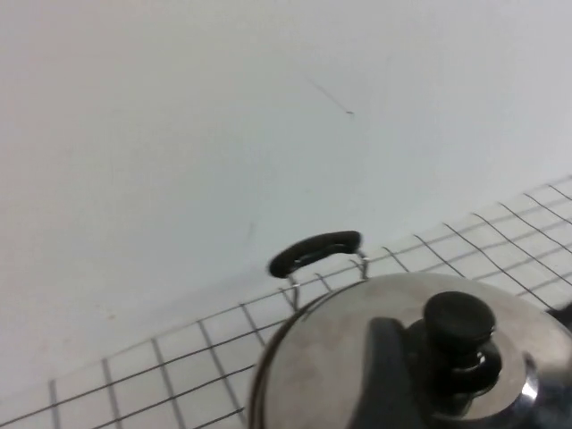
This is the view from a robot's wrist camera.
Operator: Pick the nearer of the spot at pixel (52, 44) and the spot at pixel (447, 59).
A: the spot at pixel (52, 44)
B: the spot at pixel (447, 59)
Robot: A
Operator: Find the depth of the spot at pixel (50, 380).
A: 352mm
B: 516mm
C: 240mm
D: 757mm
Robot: B
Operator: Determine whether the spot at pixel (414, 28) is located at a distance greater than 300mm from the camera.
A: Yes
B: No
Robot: A
